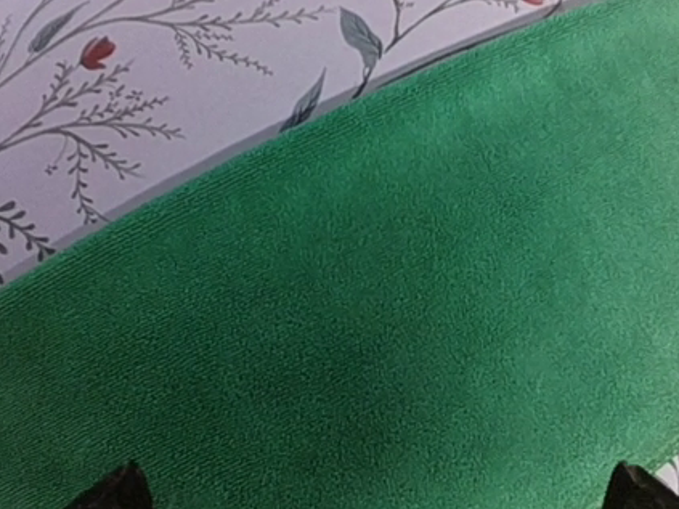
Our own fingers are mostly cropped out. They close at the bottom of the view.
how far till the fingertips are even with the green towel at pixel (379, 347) Roughly 0.062m
